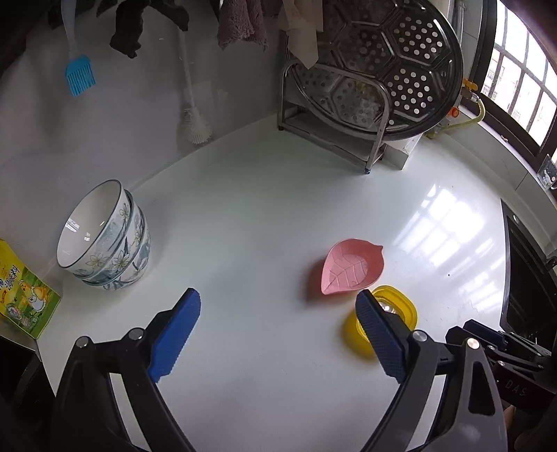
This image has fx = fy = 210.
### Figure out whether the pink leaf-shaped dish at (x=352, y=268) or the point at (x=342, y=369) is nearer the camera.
It looks like the point at (x=342, y=369) is nearer.

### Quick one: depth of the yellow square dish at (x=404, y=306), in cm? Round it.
The yellow square dish at (x=404, y=306) sits about 21 centimeters away.

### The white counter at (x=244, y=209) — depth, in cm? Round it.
The camera is 30 centimeters from the white counter at (x=244, y=209).

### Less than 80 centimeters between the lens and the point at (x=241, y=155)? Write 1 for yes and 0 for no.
1

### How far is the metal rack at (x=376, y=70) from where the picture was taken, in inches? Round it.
I'd say 9 inches.

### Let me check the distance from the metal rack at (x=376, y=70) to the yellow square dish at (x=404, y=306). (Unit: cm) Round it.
Close to 34 centimeters.

